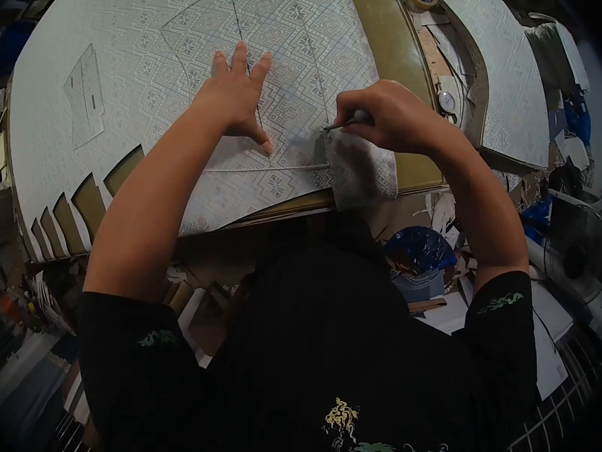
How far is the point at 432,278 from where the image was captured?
3.758ft

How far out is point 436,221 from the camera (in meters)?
1.267

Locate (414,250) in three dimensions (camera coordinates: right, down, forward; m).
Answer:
(0.652, 0.143, 1.202)

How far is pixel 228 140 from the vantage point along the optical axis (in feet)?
1.121

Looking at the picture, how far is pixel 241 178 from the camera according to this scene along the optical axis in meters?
0.368

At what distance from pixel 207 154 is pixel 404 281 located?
1.238 meters

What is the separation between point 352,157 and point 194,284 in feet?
5.310

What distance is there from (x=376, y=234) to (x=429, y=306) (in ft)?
2.098

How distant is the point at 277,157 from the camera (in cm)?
35.0

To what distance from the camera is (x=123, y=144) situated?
0.350m

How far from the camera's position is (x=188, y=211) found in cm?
39.6

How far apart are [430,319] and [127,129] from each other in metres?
1.759

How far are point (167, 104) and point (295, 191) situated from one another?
0.286m

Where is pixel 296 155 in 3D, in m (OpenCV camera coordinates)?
(-0.007, -0.110, 0.348)

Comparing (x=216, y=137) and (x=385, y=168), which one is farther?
(x=385, y=168)

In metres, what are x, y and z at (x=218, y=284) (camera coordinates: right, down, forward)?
(-0.575, 0.415, 1.526)

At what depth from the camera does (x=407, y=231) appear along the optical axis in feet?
4.136

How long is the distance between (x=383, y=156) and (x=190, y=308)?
1.447 m

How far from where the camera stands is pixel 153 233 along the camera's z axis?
0.173m
